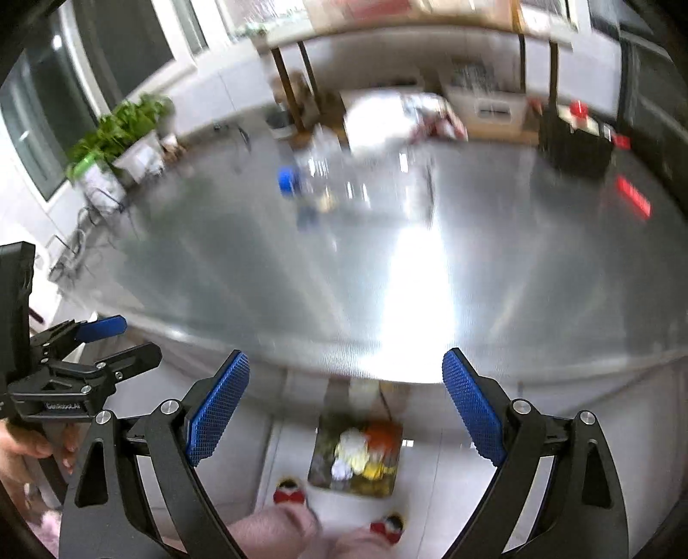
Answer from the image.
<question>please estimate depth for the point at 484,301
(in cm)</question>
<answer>18cm</answer>
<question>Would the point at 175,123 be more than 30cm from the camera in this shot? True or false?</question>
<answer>true</answer>
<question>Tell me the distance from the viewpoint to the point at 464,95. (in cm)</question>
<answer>29cm</answer>
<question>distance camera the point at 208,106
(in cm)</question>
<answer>55cm</answer>
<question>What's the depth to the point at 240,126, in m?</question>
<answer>0.59m</answer>
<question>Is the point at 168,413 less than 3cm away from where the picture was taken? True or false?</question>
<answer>false</answer>
